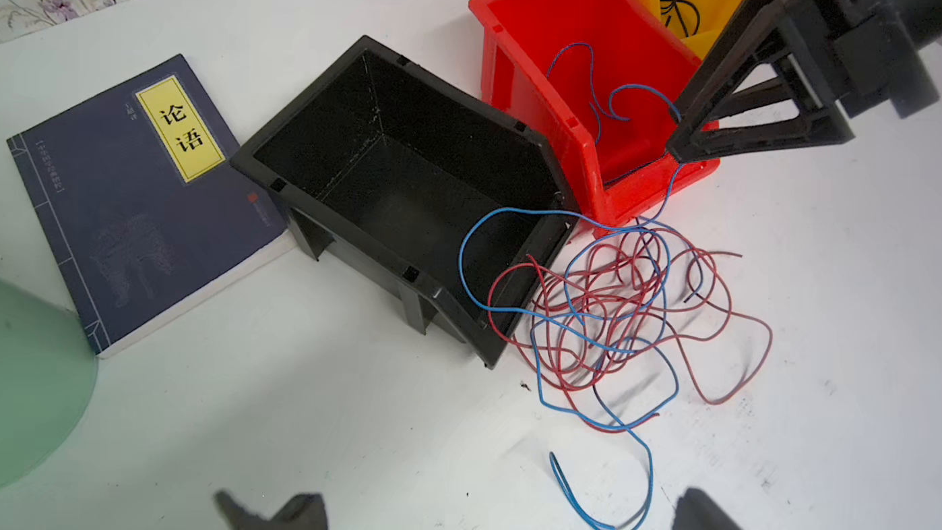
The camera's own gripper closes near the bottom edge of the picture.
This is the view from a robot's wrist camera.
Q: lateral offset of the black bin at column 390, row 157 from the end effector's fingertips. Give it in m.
0.086 m to the left.
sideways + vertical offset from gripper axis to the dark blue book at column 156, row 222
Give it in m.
0.232 m to the left, 0.032 m down.
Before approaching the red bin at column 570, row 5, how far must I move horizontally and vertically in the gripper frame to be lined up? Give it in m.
0.057 m to the right, 0.090 m up.
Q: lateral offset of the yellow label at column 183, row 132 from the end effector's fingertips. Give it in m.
0.235 m to the left.
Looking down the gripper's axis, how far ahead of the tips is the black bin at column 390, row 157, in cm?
28.3 cm.
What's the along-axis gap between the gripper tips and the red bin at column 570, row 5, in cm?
35.8 cm.
